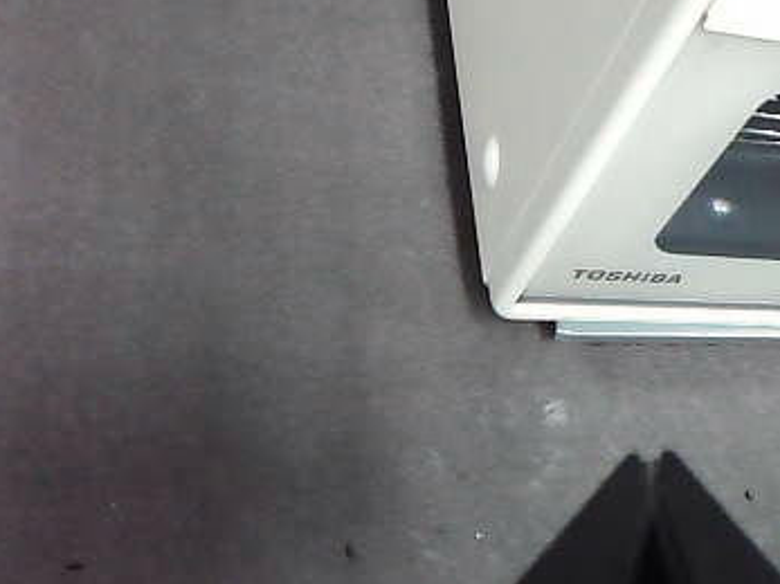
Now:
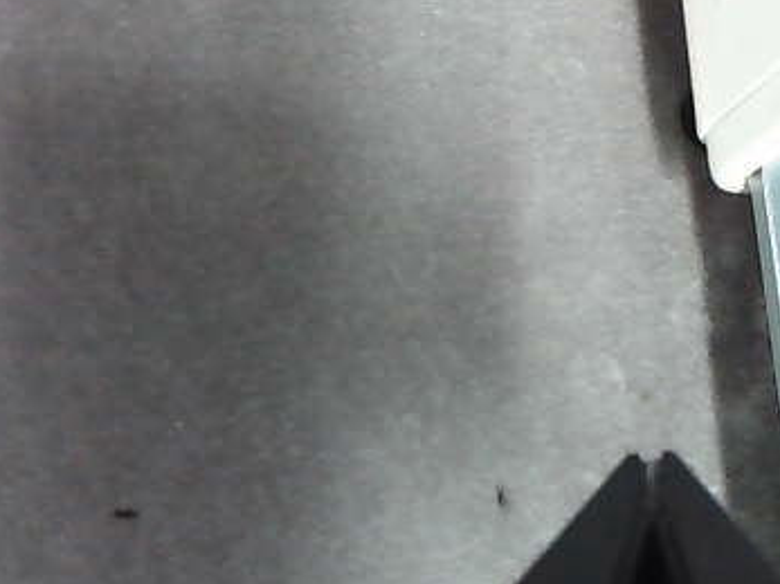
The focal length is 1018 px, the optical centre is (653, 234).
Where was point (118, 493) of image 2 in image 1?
[69, 552]
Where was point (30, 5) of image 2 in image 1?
[15, 235]
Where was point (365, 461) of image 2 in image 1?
[247, 527]
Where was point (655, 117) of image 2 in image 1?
[465, 282]
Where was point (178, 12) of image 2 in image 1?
[118, 233]
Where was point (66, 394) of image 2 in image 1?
[34, 487]
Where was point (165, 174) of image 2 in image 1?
[106, 339]
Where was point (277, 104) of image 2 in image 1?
[186, 289]
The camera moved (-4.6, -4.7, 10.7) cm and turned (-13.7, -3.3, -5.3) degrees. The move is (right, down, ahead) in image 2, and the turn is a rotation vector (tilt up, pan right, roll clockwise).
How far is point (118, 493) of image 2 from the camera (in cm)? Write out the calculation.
Match in image 1: (69, 552)
Lens distortion: small
With the camera's turn undone = (69, 552) rotated by (13.7, 3.3, 5.3) degrees = (150, 245)
Parallax in y = 245 - 493 = -248 px
Pixels from centre = 245 - 234 = 11 px
Depth = (focal length * move down - pixels from centre * move ahead) / parallax = (1018 * (-4.7) - 11 * 10.7) / (-248) = (-4784.6 - 117.7) / (-248) = -4902.3 / (-248) = 19.8 cm
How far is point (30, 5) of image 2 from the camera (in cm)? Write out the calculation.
Match in image 1: (15, 235)
Lens distortion: small
With the camera's turn undone = (15, 235) rotated by (13.7, 3.3, 5.3) degrees = (87, -66)
Parallax in y = -66 - 5 = -71 px
Pixels from centre = -66 - 234 = -300 px
Depth = (focal length * move down - pixels from centre * move ahead) / parallax = (1018 * (-4.7) - (-300) * 10.7) / (-71) = (-4784.6 - (-3210)) / (-71) = -1574.6 / (-71) = 22.2 cm
